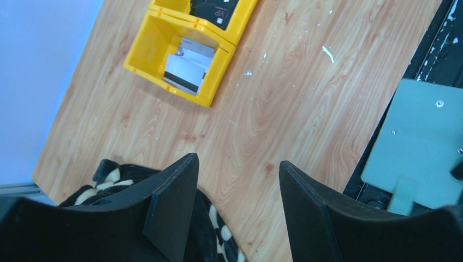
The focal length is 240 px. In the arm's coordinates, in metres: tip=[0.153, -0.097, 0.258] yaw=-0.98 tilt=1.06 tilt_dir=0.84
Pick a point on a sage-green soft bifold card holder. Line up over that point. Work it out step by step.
Sage-green soft bifold card holder: at (414, 158)
Going straight down, the gripper lands at: (298, 164)
Gap right in the image ≈ 0.153 m
Gap up in the image ≈ 0.011 m
Image right, in the arm's axes = (cos(yaw), sin(yaw)) = (cos(-0.98), sin(-0.98)) = (0.557, -0.830)
Image up, in the arm's axes = (-sin(yaw), cos(yaw)) = (0.830, 0.557)
Move = gap right × image right + gap up × image up = 0.153 × (0.557, -0.830) + 0.011 × (0.830, 0.557) = (0.094, -0.121) m
New position = tip + move = (0.153, -0.097) + (0.094, -0.121) = (0.247, -0.218) m
Distance to move = √(0.094² + (-0.121)²) = 0.153 m
Lined up before moving (within 0.02 m)? 0.153 ≥ 0.02, so no
